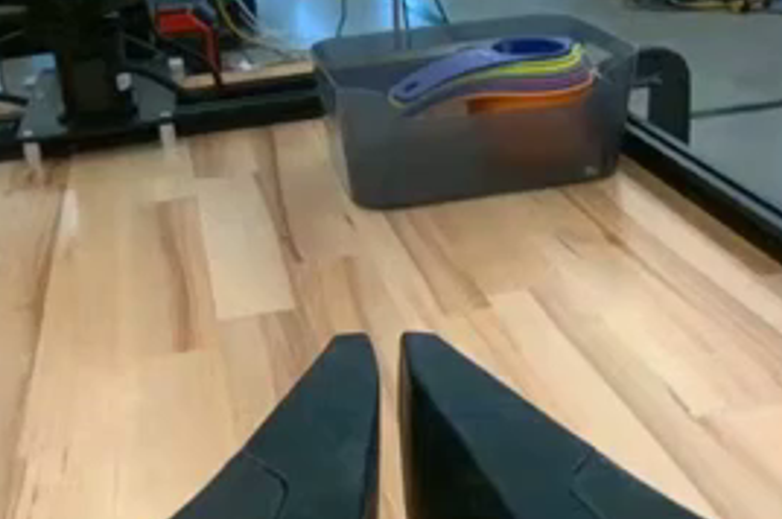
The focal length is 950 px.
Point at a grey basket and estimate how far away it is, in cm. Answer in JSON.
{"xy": [424, 158], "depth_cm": 58.9}
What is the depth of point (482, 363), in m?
0.435
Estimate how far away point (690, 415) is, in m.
0.386
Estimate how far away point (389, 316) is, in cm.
47.9
